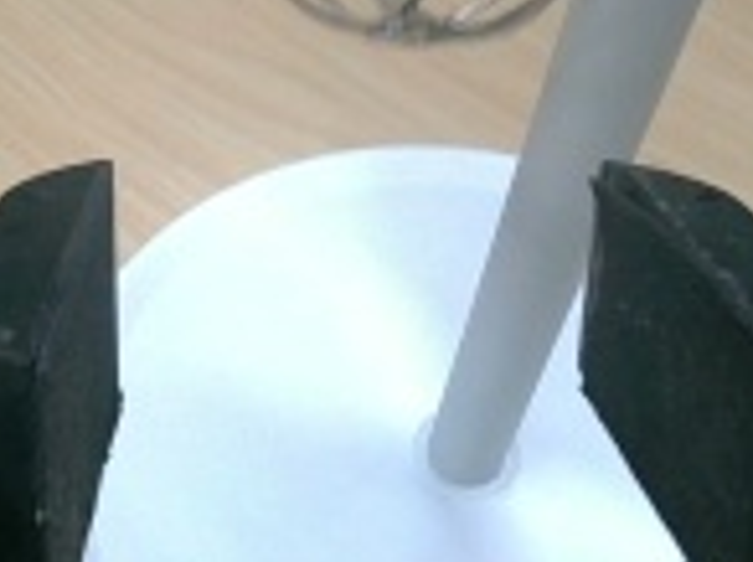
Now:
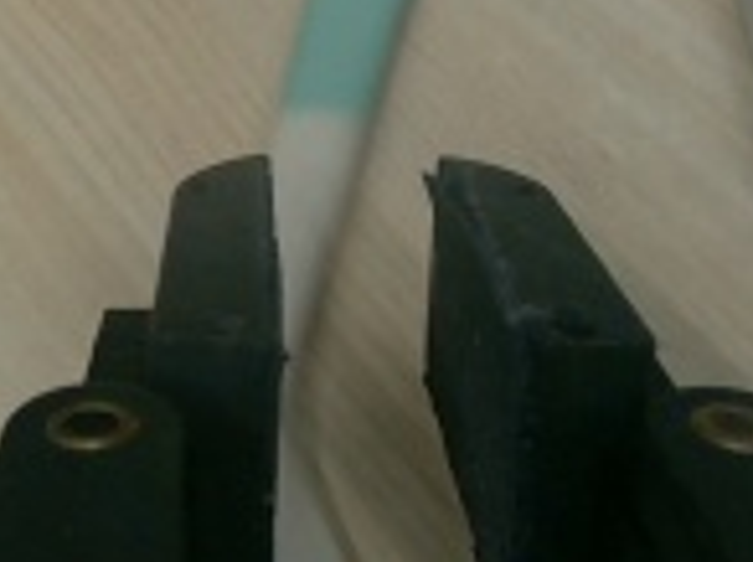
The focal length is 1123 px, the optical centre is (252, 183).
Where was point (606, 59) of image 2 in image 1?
out of view
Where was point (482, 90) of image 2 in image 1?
out of view
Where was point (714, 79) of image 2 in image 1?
hidden
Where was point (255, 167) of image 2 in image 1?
on the gripper
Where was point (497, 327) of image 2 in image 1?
on the gripper
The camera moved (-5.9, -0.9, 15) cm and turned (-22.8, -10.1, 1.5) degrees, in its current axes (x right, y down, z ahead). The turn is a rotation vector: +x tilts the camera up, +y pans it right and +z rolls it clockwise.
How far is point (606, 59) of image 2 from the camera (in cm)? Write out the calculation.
Same point in image 1: out of view, so can't triangulate
Depth ≈ 13.6 cm
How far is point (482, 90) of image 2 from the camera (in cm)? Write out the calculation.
Same point in image 1: out of view, so can't triangulate
Depth ≈ 13.7 cm
